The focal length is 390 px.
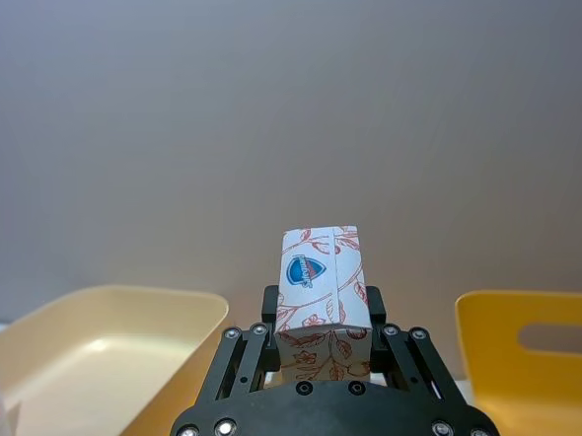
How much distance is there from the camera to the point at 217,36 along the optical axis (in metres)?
0.397

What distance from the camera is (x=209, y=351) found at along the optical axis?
0.397m

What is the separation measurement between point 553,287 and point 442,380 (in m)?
0.304

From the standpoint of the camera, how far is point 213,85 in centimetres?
41.2

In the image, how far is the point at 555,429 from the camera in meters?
0.340

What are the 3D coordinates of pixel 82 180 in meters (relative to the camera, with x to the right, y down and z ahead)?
(-0.269, -0.049, 0.504)

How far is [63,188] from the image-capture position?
0.517 metres

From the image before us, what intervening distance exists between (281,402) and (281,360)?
0.111 ft

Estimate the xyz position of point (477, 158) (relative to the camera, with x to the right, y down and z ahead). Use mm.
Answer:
(171, -55, 350)

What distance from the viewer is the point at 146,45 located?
0.423 m

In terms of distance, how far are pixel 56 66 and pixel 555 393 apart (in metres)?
0.642

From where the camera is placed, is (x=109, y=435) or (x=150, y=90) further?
(x=150, y=90)

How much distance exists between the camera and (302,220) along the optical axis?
42.3 centimetres

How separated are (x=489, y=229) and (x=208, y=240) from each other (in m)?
0.307

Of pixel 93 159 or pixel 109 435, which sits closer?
pixel 109 435

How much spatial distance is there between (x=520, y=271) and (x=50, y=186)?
0.573m

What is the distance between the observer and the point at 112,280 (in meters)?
0.541

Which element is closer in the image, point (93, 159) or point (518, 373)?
point (518, 373)

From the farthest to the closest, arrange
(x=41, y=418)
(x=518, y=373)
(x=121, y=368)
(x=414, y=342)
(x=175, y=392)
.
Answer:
(x=121, y=368)
(x=41, y=418)
(x=518, y=373)
(x=175, y=392)
(x=414, y=342)

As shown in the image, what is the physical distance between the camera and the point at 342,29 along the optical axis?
1.173 ft

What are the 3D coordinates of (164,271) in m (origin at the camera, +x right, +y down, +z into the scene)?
(-0.165, 0.070, 0.506)

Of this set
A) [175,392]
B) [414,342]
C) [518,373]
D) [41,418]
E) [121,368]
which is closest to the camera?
[414,342]

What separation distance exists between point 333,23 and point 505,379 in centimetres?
37.7
